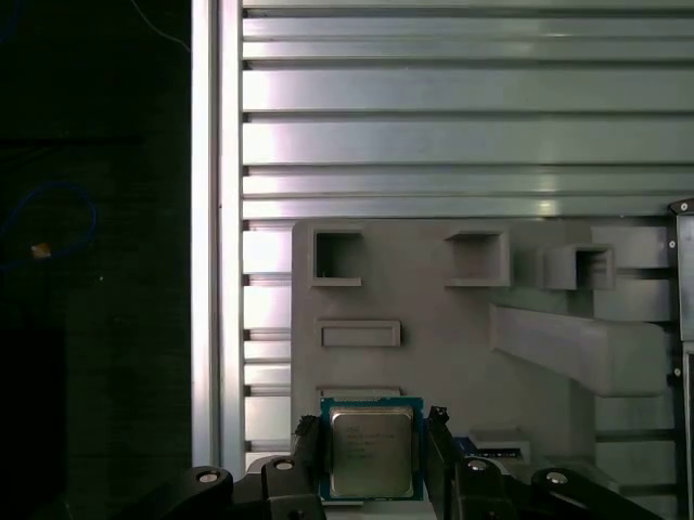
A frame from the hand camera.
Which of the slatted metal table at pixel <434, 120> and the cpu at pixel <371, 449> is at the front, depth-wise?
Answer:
the cpu
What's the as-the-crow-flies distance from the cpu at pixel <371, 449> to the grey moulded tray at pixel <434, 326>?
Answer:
around 0.166 m
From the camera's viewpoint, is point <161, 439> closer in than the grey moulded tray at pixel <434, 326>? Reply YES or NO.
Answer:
NO
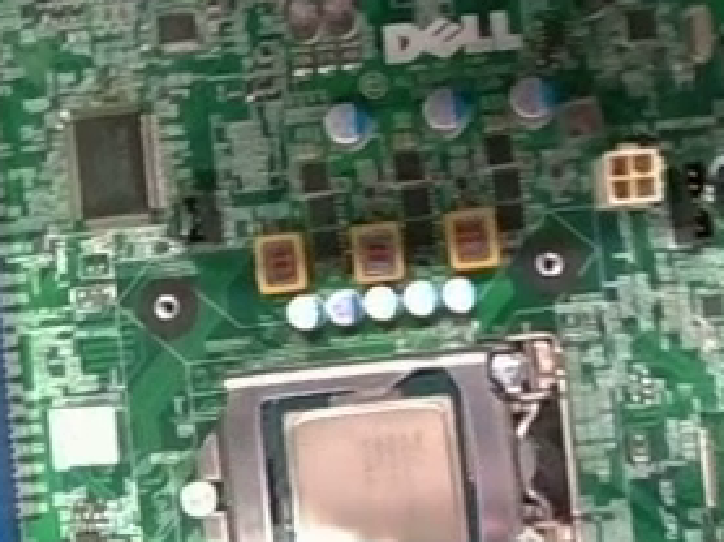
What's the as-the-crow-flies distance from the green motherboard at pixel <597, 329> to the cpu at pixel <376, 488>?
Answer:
around 0.052 m
